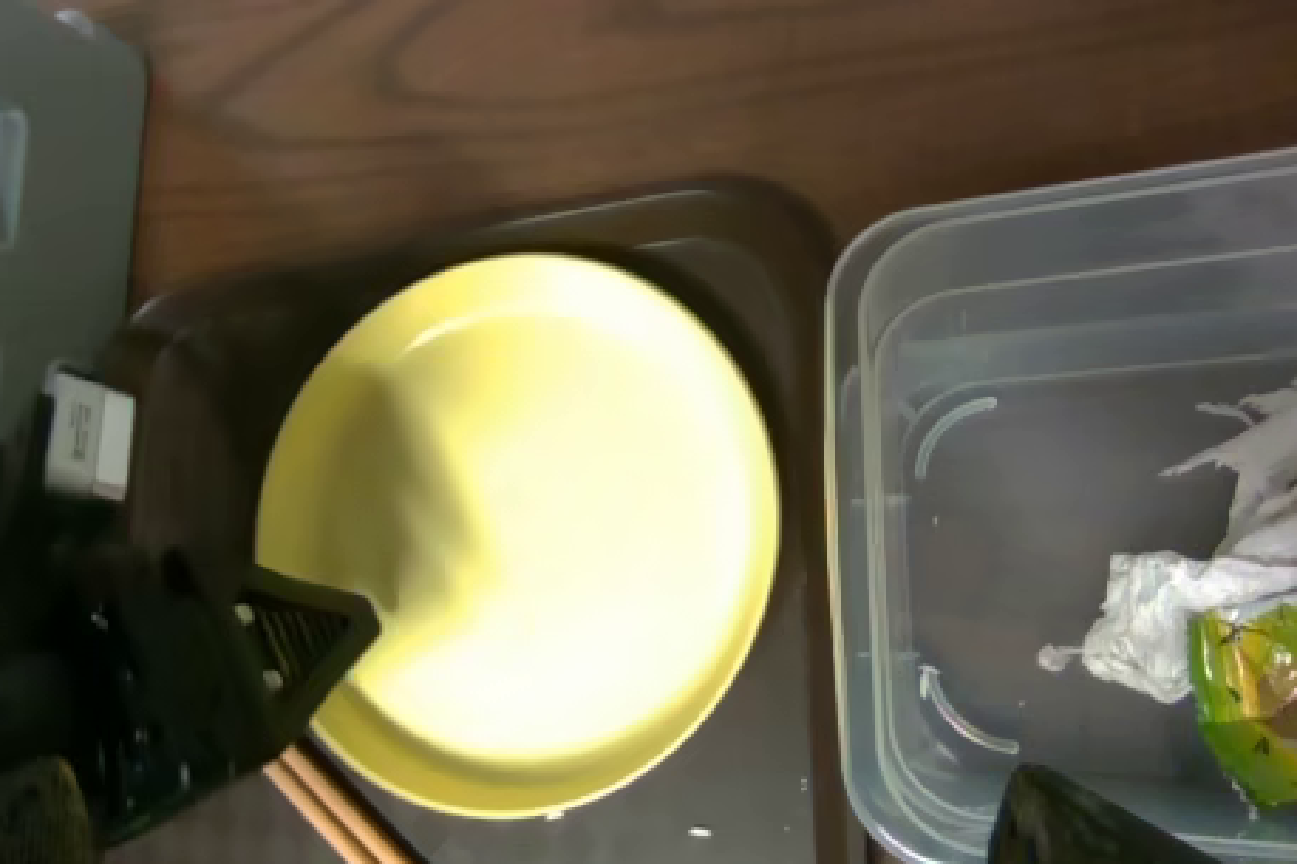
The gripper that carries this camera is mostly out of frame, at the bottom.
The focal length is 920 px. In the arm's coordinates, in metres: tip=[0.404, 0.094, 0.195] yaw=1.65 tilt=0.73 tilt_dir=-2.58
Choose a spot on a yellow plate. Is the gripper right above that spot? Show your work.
Yellow plate: at (519, 477)
Where the gripper would land: (780, 748)
Offset right in the picture ~ -0.083 m
Offset up in the picture ~ 0.089 m
Picture right, in the arm's axes = (cos(yaw), sin(yaw)) = (cos(1.65), sin(1.65)) = (-0.079, 0.997)
Picture up, in the arm's axes = (-sin(yaw), cos(yaw)) = (-0.997, -0.079)
Move = offset right * picture right + offset up * picture up = -0.083 * (-0.079, 0.997) + 0.089 * (-0.997, -0.079) = (-0.082, -0.090) m
Target = tip + move = (0.404, 0.094) + (-0.082, -0.090) = (0.322, 0.004) m
Distance to move = sqrt((-0.082)**2 + (-0.090)**2) = 0.122 m
Lined up (within 0.02 m)? 0.122 >= 0.02, so no
